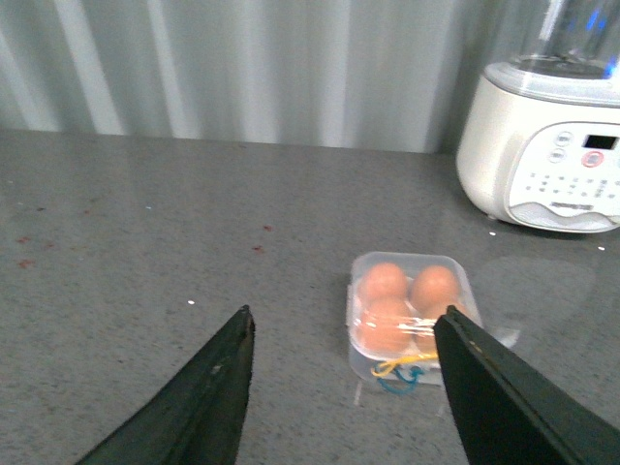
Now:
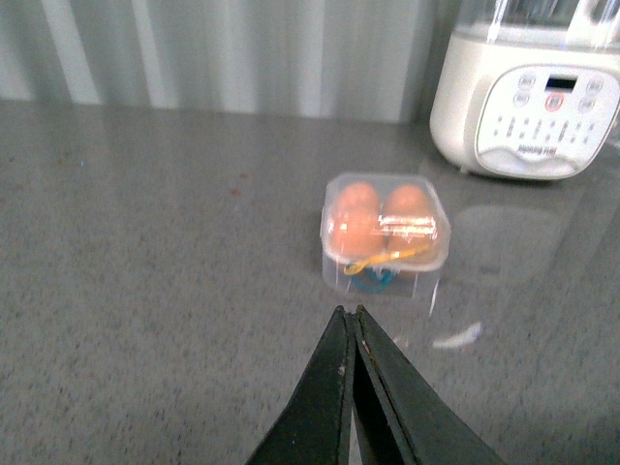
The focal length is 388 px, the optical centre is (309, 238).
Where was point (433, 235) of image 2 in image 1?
hidden
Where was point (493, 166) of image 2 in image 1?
[524, 218]
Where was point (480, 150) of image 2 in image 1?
[511, 204]
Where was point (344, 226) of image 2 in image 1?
[372, 324]
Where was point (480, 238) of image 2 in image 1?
[510, 308]
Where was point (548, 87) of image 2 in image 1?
[587, 145]
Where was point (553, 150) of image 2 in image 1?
[589, 207]
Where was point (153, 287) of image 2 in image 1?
hidden
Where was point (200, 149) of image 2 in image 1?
[222, 192]
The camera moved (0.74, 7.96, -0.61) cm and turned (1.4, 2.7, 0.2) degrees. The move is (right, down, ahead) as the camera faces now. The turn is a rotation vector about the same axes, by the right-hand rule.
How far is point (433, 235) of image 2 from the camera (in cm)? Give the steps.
Same point in image 1: hidden, so can't triangulate
Depth ≈ 29.5 cm
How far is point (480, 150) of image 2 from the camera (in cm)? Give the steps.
Same point in image 1: (511, 204)
Lens distortion: small
With the camera's turn undone = (511, 204) rotated by (-1.4, -2.7, -0.2) degrees = (488, 214)
Parallax in y = 214 - 150 = 64 px
Pixels from centre = 214 - 238 = -24 px
Depth = (focal length · move down - pixels from centre · move ahead) / parallax = (388 · 7.96 - (-24) · (-0.61)) / 64 = (3088.48 - 14.64) / 64 = 3073.84 / 64 = 48.0 cm
